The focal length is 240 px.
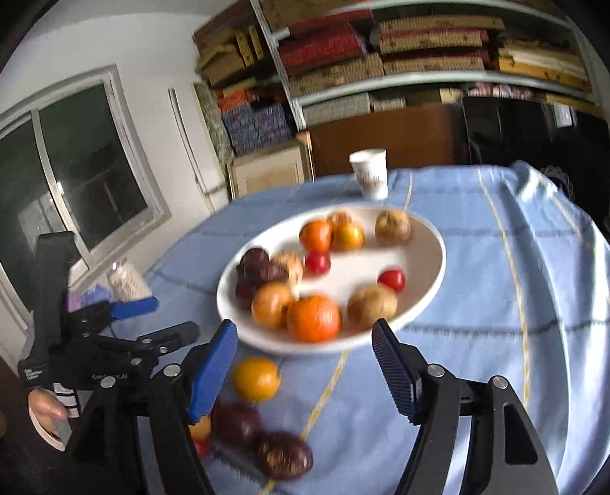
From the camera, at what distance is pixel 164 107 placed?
1173mm

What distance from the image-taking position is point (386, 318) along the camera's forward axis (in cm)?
16.7

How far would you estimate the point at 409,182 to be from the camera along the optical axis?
0.460m

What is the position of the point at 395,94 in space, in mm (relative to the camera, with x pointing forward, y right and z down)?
(1049, 487, -840)

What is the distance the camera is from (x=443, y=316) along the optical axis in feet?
0.599

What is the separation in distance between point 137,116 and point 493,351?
1.726 meters

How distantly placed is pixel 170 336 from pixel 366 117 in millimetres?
1278

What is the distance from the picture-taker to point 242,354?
0.708ft

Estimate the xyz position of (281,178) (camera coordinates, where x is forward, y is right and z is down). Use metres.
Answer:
(1.421, -0.142, -0.421)

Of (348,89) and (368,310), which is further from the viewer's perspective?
(348,89)

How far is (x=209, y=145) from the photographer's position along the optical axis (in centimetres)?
150.5

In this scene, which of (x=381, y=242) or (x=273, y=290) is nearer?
(x=273, y=290)

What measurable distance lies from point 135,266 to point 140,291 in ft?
3.351

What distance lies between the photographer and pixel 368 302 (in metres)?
0.173

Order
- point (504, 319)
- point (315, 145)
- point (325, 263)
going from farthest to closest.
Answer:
1. point (315, 145)
2. point (325, 263)
3. point (504, 319)

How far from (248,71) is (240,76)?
3.27 inches

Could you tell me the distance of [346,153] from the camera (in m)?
1.238

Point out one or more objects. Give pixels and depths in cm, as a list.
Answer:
- yellow-orange fruit (256, 377): 15.5 cm
